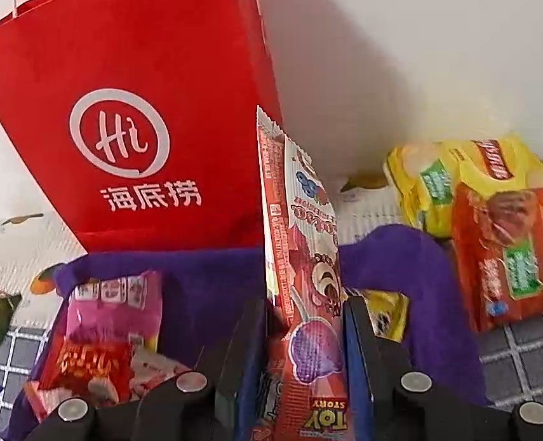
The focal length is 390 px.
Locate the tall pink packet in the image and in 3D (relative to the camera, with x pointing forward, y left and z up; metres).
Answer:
(306, 285), at (0.110, -0.010, -0.019)

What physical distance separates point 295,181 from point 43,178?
28.8 cm

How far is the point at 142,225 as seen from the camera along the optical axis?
35.2 centimetres

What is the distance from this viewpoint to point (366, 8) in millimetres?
317

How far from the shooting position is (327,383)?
9.8 centimetres

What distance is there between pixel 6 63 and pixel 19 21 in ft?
0.123

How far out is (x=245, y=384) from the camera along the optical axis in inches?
3.24

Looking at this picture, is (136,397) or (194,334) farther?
(194,334)

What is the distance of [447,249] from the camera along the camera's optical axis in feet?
1.100

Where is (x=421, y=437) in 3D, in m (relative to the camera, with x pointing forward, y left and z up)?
(0.064, -0.028, -0.043)

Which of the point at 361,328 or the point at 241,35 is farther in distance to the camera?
the point at 241,35

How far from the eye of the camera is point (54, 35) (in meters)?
0.215

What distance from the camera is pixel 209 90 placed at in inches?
9.81

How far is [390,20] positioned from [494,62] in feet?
0.422

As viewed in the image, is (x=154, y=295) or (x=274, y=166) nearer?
(x=274, y=166)

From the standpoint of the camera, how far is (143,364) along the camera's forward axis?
0.254m

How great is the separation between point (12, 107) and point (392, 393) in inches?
12.72

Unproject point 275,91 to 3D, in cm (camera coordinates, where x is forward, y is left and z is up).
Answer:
(34.7, -0.2, 11.9)
